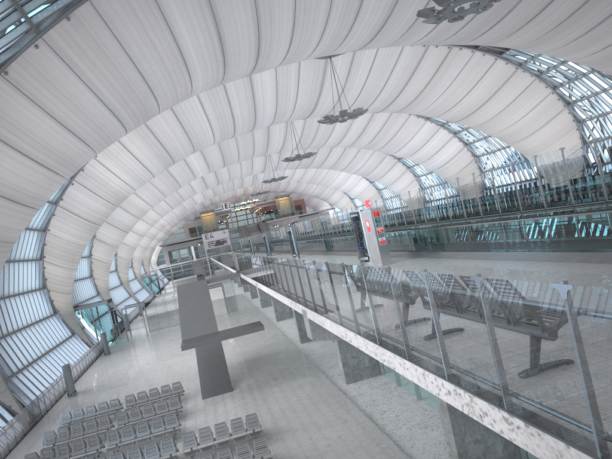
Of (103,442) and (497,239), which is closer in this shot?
(497,239)

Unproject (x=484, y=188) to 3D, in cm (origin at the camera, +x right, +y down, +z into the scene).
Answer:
(512, -117, 1515)

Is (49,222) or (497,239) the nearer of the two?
(497,239)

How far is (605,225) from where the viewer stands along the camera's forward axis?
899 cm

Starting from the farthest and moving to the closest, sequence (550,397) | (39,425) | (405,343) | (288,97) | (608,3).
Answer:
1. (288,97)
2. (608,3)
3. (39,425)
4. (405,343)
5. (550,397)

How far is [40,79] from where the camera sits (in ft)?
72.0

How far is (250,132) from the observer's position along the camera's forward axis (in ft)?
198

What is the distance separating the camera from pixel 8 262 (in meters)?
33.6

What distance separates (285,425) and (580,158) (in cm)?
1297

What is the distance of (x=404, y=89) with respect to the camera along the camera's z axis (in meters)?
47.4

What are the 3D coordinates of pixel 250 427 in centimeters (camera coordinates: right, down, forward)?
(-185, 664, 1777)

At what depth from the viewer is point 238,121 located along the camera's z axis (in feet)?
148

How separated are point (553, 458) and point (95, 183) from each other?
4165 centimetres

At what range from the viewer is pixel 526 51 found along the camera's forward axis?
42849mm

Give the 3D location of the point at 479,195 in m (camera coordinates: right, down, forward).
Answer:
(5.07, -0.99, 15.54)

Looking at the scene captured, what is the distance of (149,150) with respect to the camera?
4201 centimetres

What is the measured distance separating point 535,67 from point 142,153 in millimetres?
33493

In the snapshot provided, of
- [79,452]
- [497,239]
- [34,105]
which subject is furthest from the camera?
[34,105]

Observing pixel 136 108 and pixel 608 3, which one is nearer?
pixel 136 108

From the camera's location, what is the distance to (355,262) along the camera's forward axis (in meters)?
19.9

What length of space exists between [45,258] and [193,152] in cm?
1520

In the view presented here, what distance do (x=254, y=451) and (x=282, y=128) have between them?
162 feet

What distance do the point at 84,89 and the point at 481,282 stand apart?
2348 cm
